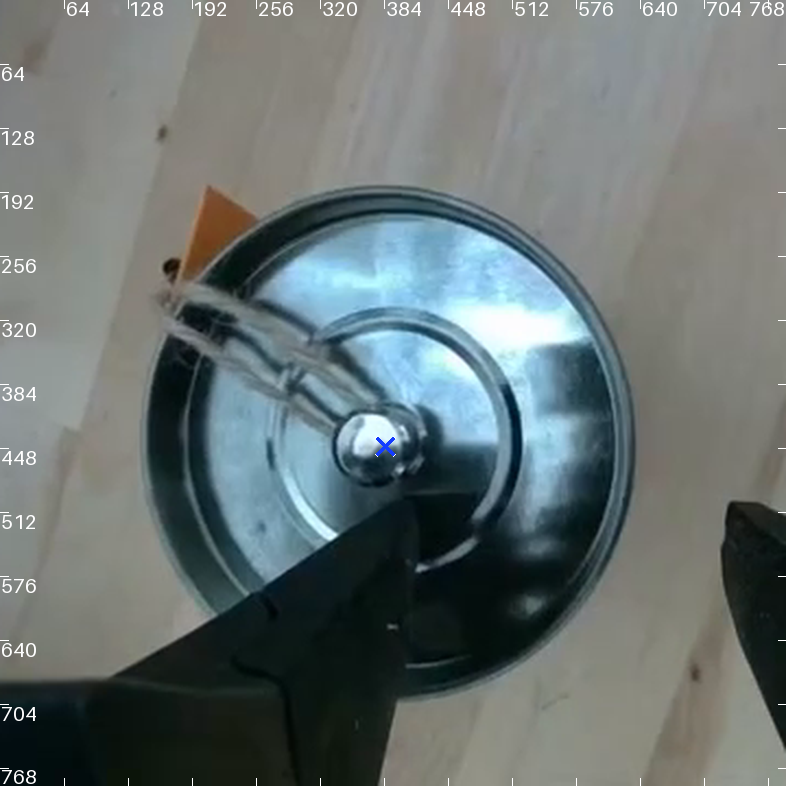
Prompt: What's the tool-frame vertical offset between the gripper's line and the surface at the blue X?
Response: up 0.012 meters

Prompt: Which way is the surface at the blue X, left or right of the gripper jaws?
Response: left

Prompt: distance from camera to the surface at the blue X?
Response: 0.107 meters

